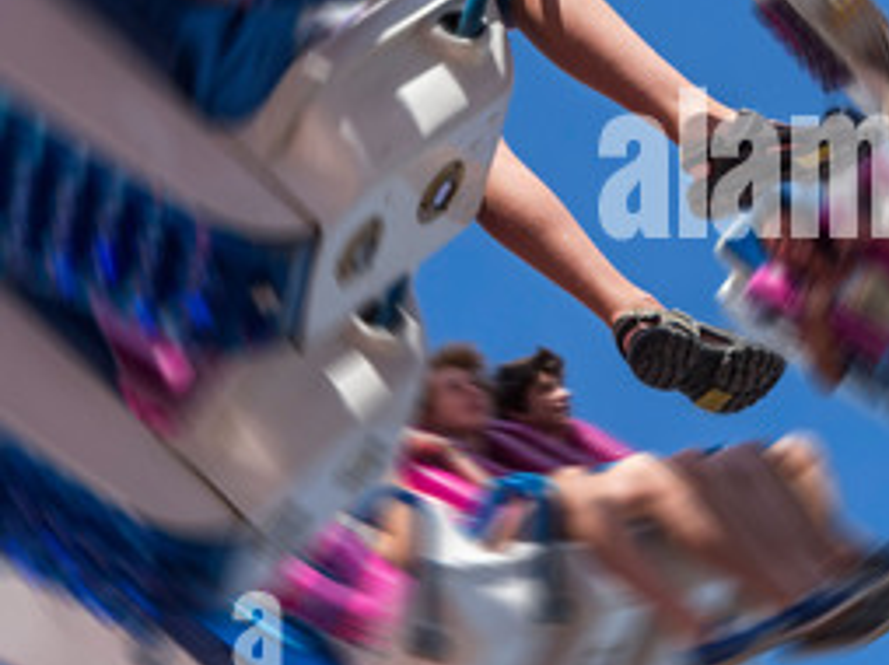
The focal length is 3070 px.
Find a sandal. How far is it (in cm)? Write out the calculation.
Pixel: (761, 169)
Endpoints: (684, 169), (855, 138)
Span in pixels = sqrt((855 - 684)^2 + (169 - 138)^2) = 174 px
Real span: about 25.0 cm
Distance from the camera = focal length * real span / span in pixels = 3070 * 25.0 / 174 = 441.1 cm
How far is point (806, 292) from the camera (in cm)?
431.5
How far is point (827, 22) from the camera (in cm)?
457.1
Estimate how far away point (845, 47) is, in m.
4.573
